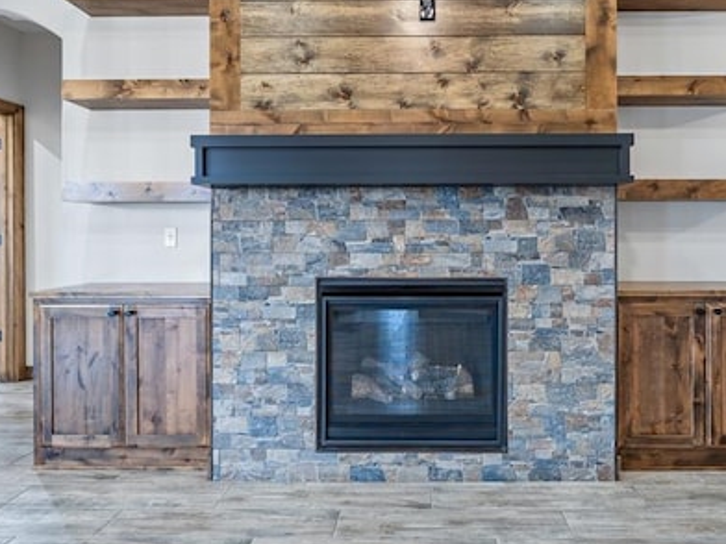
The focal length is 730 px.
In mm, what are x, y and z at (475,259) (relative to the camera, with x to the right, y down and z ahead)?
(559, -61, 3588)

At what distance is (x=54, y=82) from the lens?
6.16 meters

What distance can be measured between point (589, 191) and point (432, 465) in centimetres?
156

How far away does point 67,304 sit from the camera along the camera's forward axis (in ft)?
12.7

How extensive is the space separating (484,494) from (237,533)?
114 cm

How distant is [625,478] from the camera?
141 inches

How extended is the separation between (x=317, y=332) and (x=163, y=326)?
0.80 meters

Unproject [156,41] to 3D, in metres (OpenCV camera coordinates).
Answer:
(-1.24, -1.39, 4.44)

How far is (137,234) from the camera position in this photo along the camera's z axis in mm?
4546

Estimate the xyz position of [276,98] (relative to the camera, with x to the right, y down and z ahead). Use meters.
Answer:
(-0.43, -0.87, 3.66)

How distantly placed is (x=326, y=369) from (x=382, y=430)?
0.41 metres

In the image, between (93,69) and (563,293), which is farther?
(93,69)

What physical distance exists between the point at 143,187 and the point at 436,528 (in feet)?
8.34

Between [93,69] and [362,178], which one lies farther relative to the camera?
[93,69]

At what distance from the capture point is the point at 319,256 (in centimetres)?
366

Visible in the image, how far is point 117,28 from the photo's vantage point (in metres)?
4.46

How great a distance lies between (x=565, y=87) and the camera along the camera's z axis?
3.51 m

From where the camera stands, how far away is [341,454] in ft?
12.0

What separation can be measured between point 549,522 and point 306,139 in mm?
2043

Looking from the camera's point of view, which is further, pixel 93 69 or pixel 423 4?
pixel 93 69

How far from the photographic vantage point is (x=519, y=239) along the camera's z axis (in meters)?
3.57
